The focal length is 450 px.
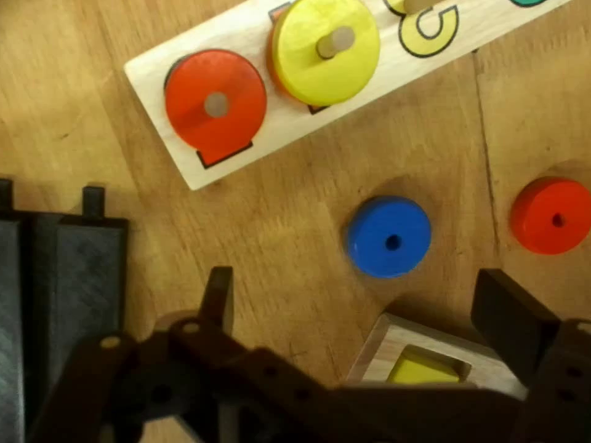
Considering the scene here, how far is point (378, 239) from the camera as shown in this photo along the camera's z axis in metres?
0.195

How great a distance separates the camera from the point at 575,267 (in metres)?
0.234

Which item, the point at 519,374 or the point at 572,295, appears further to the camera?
the point at 572,295

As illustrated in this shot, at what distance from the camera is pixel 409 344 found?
8.52 inches

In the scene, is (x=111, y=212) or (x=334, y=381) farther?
(x=334, y=381)

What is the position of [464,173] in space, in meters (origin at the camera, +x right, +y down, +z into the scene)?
(0.076, -0.022, 0.210)

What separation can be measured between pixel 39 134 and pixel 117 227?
0.048m

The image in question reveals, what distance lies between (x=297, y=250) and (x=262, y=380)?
0.119m

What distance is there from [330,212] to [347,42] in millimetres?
84

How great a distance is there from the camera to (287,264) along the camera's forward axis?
0.674ft

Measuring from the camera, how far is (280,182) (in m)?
0.195

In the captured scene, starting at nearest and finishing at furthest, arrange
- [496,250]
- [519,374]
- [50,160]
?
[519,374], [50,160], [496,250]

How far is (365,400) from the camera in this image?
8.5 cm

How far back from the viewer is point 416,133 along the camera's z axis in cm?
20.0

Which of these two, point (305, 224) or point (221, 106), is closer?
point (221, 106)

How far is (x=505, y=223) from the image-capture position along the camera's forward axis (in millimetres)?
220

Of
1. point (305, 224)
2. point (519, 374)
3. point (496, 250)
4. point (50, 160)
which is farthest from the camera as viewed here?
point (496, 250)

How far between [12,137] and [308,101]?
0.378 feet

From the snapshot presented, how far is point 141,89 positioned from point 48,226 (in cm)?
6.7

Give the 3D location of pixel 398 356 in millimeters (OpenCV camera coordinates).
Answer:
(48, 63, 214)

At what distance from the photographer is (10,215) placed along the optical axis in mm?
168

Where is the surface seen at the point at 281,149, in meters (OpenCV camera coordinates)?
(-0.006, -0.031, 0.191)

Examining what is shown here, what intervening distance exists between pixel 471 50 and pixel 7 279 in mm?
200
